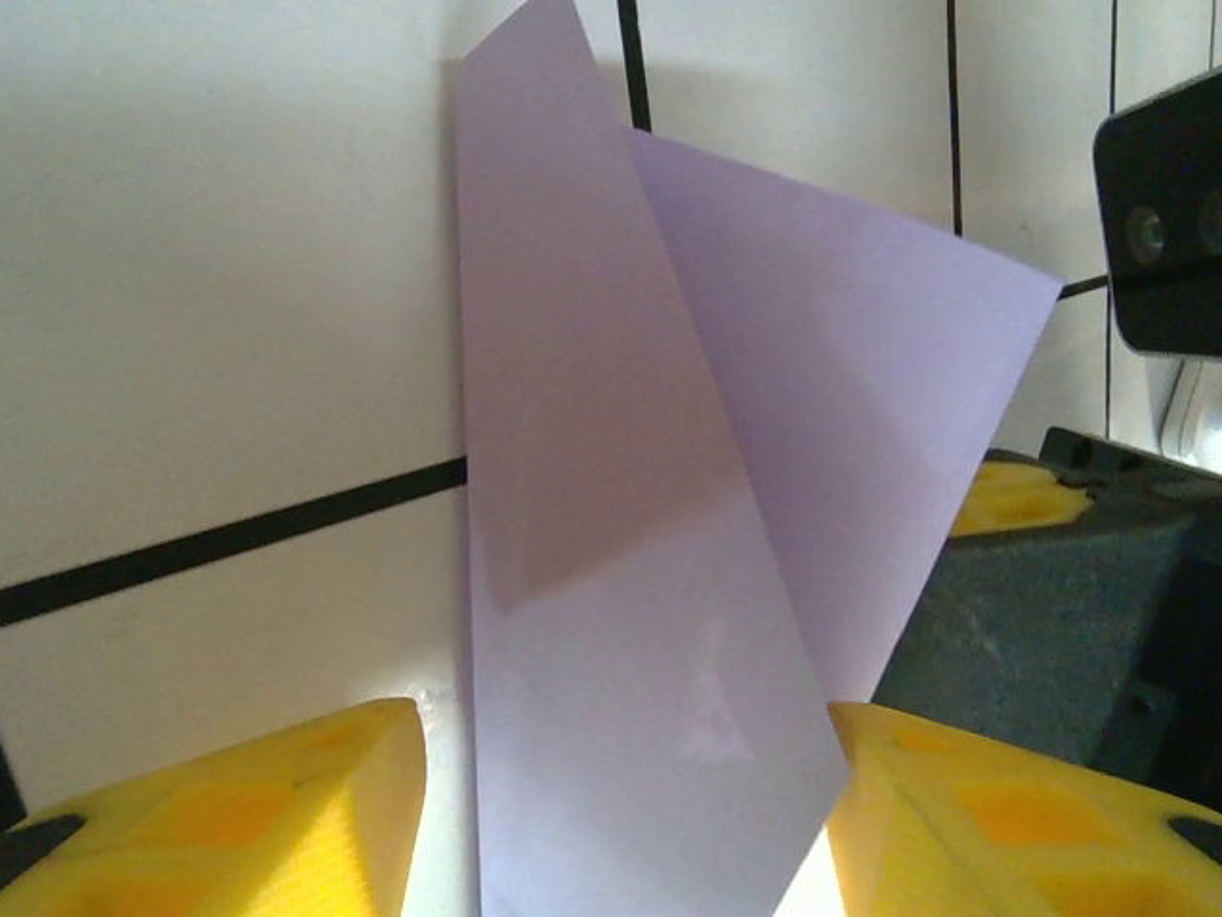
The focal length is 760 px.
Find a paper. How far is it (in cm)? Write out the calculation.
Location: (659, 765)
Opposite edges: (468, 458), (976, 458)
Size in the image = 976 − 468 = 508 px
Actual size ≈ 6.5 cm
Distance = focal length × actual size / size in the image = 760 × 6.5 / 508 = 9.7 cm
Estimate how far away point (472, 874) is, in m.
0.11
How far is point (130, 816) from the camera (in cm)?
6.4
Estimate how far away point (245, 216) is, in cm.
8.5
